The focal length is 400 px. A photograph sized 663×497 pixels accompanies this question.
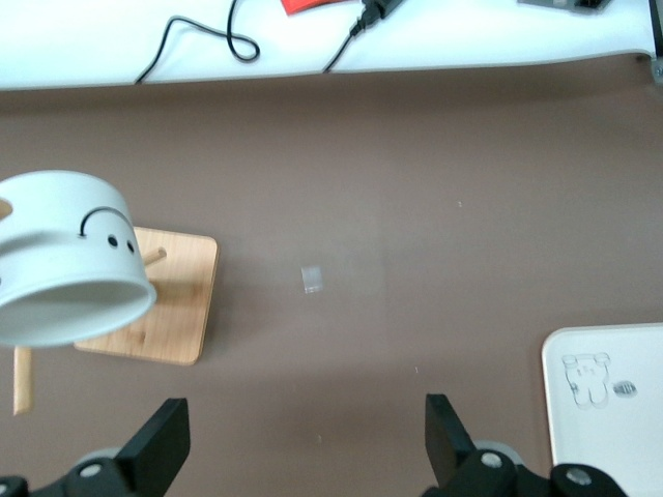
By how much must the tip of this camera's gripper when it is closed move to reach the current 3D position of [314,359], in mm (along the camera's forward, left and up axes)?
(341, 15, -72)

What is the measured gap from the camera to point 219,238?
525 millimetres

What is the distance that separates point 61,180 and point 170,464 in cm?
20.7

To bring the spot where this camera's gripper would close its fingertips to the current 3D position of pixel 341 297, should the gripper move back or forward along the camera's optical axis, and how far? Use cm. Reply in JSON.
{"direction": "forward", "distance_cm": 35.0}

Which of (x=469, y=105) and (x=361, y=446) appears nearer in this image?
(x=361, y=446)

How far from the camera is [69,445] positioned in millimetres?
494

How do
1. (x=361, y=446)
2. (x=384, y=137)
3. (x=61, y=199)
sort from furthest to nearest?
(x=384, y=137) → (x=361, y=446) → (x=61, y=199)

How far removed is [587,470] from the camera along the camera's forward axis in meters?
0.095

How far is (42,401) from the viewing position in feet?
1.642

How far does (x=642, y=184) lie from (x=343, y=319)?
17.21 inches

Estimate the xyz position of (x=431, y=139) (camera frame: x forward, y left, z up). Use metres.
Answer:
(0.540, -0.130, 0.154)

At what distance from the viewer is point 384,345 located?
50.6 centimetres

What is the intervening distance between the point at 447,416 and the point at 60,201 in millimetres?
252

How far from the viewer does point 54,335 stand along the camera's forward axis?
0.281 meters

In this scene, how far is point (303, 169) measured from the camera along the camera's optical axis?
1.760ft

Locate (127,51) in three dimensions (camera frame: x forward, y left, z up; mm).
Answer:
(568, 296, 289)

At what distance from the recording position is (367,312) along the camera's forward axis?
512 millimetres

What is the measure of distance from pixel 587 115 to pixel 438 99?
0.204 meters

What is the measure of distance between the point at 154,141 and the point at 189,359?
11.65 inches

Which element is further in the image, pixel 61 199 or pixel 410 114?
pixel 410 114

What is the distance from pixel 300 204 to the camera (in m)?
0.530

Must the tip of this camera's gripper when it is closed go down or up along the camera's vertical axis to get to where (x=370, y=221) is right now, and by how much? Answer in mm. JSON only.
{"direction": "up", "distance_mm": 104}

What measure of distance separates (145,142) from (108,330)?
334 millimetres

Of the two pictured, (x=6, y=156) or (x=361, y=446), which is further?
(x=6, y=156)

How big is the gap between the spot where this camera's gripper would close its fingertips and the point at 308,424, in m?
0.363

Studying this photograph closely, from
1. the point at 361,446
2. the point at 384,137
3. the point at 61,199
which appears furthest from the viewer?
the point at 384,137

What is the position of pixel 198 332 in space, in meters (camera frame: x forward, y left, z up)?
(0.503, 0.172, -0.100)
